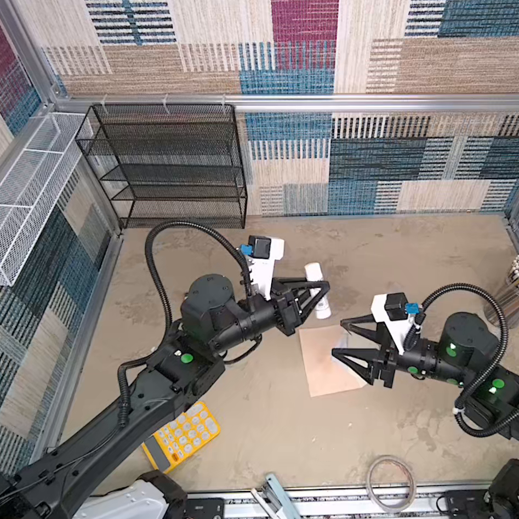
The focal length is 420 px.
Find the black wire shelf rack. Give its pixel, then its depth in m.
(161, 163), 1.117 m
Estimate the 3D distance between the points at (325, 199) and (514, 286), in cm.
56.1
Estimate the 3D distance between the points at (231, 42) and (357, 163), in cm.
44.0
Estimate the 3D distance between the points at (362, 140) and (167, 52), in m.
0.496
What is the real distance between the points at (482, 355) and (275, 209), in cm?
81.5
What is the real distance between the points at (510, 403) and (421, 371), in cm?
12.2
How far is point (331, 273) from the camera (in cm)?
110.3
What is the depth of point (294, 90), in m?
0.957
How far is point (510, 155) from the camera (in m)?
1.113
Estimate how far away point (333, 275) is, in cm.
110.7
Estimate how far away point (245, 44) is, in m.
0.866
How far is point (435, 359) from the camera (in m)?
0.614
